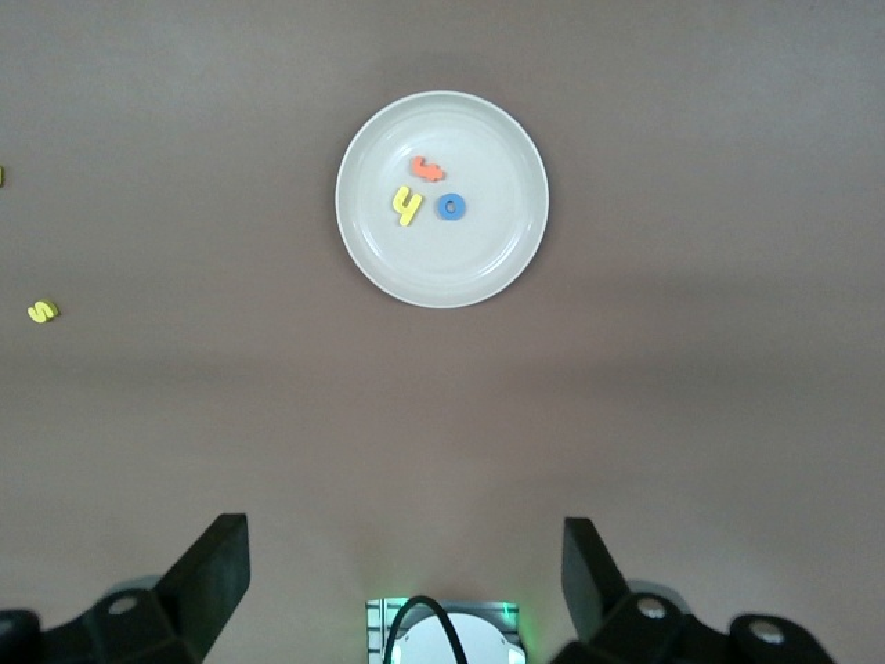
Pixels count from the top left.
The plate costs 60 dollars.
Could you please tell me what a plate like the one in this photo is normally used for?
It is normally used for holding or serving food.
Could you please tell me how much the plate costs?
60 dollars
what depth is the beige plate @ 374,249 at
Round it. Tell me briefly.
Roughly 0.53 m.
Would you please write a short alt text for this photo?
A pale round plate holding three small colourful pieces sits on a plain brownish-grey surface, with dark gripper parts at the bottom edge.
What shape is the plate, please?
Round
